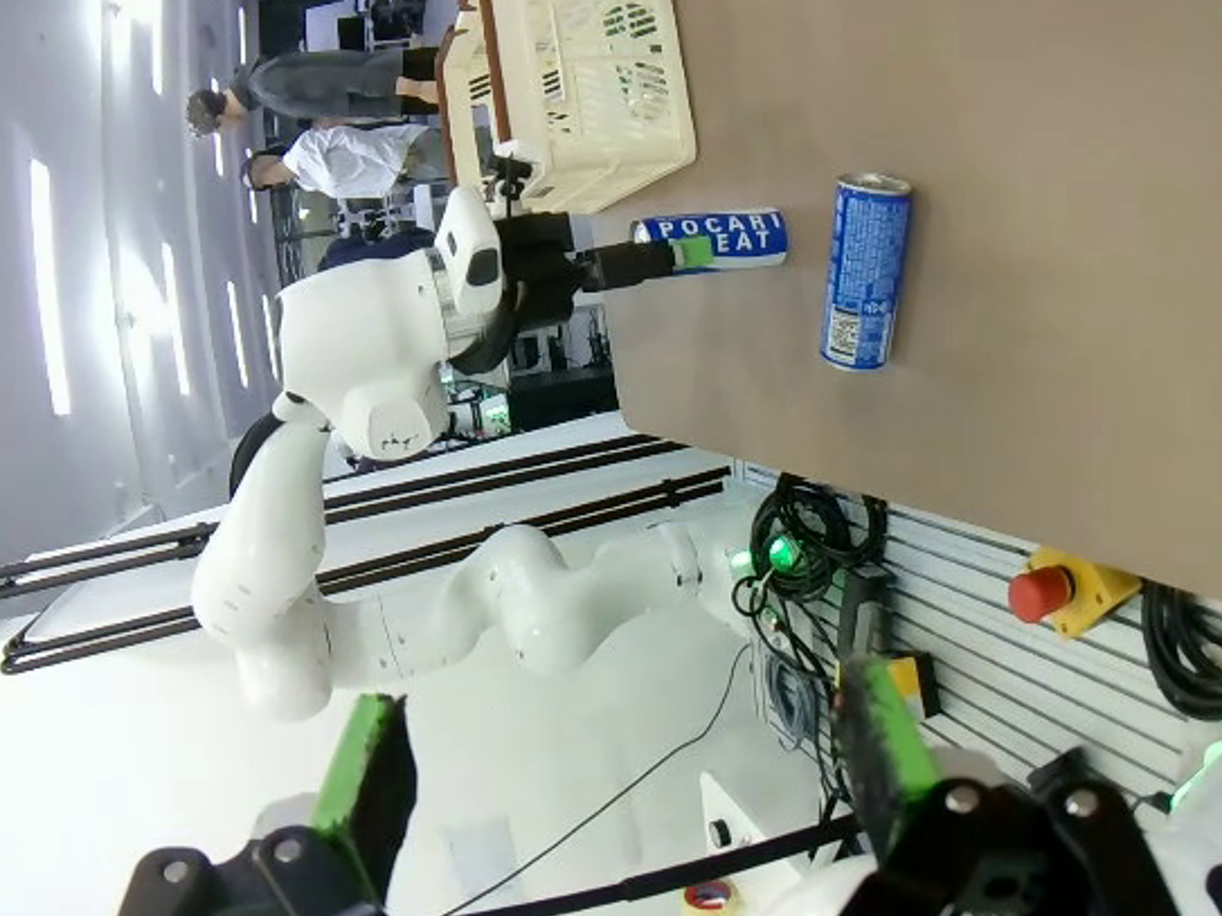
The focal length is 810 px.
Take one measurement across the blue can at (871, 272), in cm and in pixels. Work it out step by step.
Actual size ~ 5.0 cm
Endpoints: (828, 268), (900, 275)
Apparent size = sqrt((900 - 828)**2 + (275 - 268)**2) = 72 px
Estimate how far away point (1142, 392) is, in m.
0.374
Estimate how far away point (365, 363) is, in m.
0.569
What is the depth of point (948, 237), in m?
0.493
